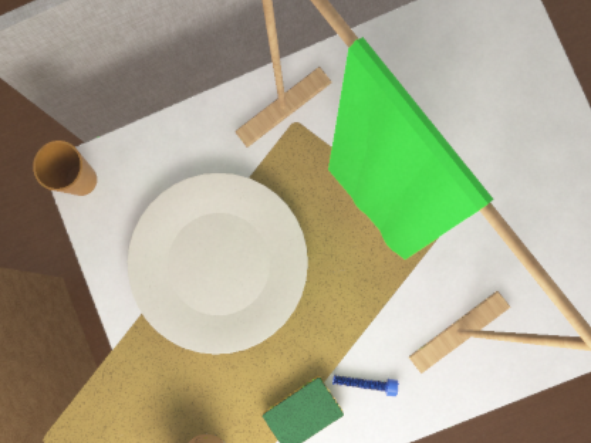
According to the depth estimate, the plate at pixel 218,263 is 0.982 meters from the camera.
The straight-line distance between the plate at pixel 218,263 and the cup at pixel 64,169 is 0.275 meters.
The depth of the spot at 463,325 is 0.951 meters.
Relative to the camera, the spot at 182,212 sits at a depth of 0.990 meters.
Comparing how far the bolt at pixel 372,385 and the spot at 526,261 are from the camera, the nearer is the spot at 526,261.
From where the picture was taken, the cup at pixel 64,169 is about 0.996 meters away.
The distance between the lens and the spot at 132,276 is 0.966 meters.
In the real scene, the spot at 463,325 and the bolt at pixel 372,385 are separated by 0.156 meters, point to point.
